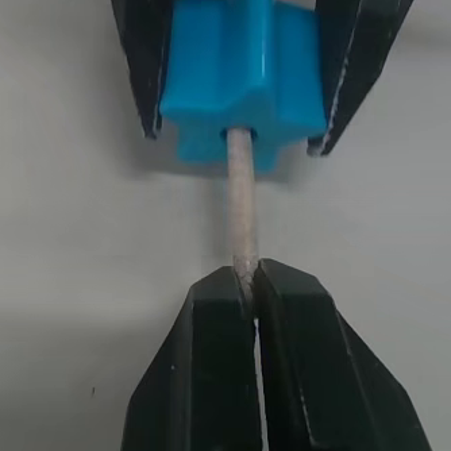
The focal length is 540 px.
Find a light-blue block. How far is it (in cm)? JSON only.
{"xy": [245, 68], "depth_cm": 9.8}
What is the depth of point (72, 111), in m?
0.131
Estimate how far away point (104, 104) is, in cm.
13.2
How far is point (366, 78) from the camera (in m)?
0.102
